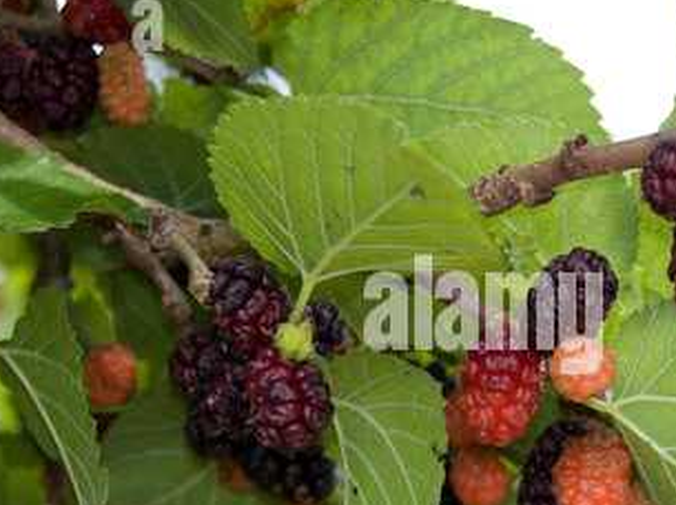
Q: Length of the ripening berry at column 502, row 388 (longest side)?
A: It's about 1.9 cm long.
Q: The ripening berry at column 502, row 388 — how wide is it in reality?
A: I'd estimate 1.3 cm.
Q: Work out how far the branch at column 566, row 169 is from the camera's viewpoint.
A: About 27.2 cm from the camera.
